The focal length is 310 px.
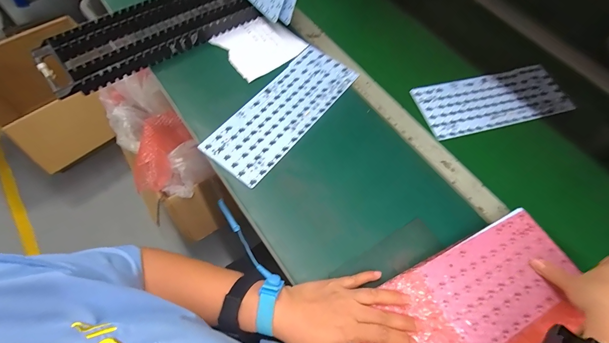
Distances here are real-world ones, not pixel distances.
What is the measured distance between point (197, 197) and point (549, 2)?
4.372 feet

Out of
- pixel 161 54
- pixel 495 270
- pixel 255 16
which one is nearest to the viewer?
pixel 495 270

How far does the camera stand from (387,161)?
50.6 centimetres

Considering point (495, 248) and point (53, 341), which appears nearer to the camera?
point (53, 341)

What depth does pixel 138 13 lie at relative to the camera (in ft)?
2.037

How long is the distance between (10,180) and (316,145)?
1272 millimetres

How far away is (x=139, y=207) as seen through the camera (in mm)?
1260

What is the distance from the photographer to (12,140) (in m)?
1.050

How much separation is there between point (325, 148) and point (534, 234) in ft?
1.092

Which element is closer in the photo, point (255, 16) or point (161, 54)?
point (161, 54)

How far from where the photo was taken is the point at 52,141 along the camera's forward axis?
1.070 metres

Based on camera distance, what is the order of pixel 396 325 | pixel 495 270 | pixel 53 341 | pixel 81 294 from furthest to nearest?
pixel 495 270 → pixel 396 325 → pixel 81 294 → pixel 53 341

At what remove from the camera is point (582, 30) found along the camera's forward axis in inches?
40.11

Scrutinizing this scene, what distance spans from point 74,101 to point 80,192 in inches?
14.53

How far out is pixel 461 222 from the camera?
46.3 cm

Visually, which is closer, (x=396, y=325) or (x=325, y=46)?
(x=396, y=325)

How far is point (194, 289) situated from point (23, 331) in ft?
0.641

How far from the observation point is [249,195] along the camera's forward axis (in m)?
0.476

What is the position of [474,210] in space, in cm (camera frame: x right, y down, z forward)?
(25.8, 6.0, 47.4)

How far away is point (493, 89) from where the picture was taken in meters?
0.626

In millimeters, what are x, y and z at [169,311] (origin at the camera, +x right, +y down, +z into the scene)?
(-126, 130, 290)

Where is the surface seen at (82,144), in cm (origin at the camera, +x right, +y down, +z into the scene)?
(-78.5, -9.4, 110.1)

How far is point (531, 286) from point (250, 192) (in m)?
0.407
